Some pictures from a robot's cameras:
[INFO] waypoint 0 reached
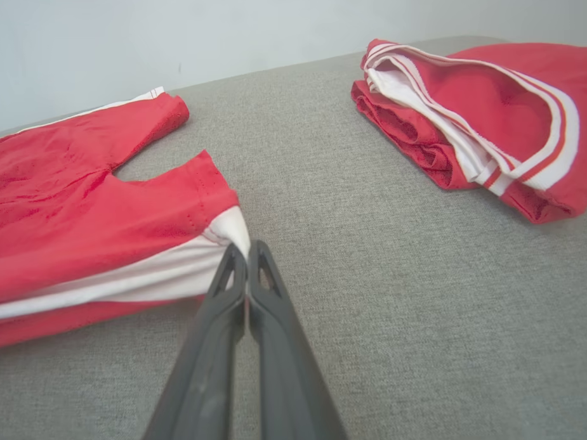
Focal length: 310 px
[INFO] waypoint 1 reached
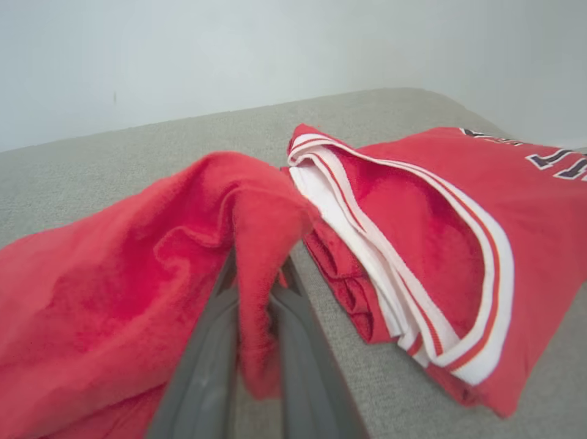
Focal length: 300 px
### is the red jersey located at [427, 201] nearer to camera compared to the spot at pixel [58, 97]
yes

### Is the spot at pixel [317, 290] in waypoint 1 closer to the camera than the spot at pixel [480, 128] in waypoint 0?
yes

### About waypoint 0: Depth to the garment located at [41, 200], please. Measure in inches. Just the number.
8.7

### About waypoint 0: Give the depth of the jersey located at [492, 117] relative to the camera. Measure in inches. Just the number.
8.7

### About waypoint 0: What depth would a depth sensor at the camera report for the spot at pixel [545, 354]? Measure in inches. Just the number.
5.2

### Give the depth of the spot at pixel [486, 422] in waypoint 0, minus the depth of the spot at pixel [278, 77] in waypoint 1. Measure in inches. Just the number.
-17.1

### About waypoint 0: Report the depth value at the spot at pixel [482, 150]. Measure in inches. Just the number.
7.7

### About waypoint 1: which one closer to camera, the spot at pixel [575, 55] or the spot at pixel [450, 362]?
spot at pixel [450, 362]

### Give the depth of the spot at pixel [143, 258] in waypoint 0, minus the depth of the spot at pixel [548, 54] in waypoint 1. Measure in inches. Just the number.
-20.2

